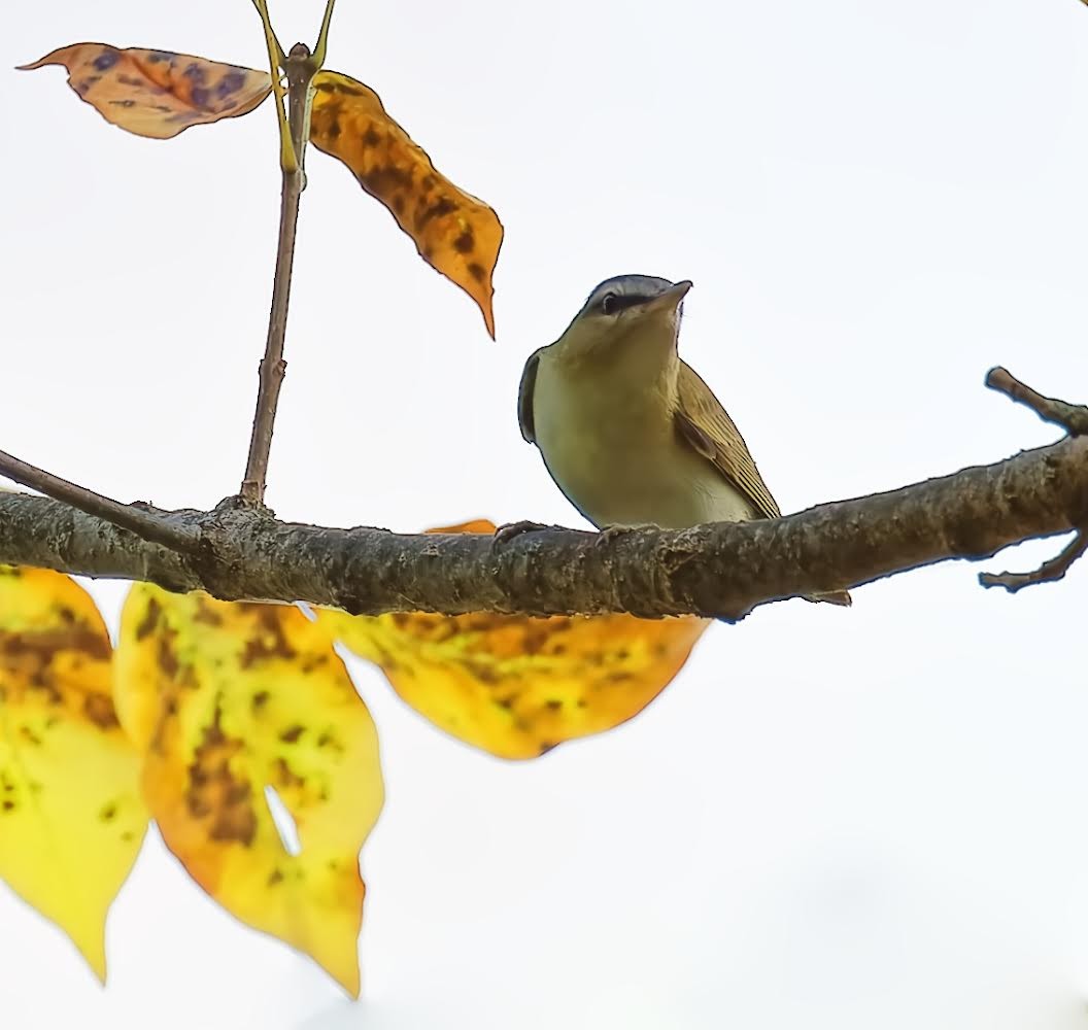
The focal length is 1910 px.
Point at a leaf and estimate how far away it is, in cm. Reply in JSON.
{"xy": [248, 743], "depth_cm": 43.7}
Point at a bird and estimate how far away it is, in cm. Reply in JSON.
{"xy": [639, 418], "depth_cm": 50.3}
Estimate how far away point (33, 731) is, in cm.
43.5
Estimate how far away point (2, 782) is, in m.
0.436
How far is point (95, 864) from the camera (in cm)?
43.9
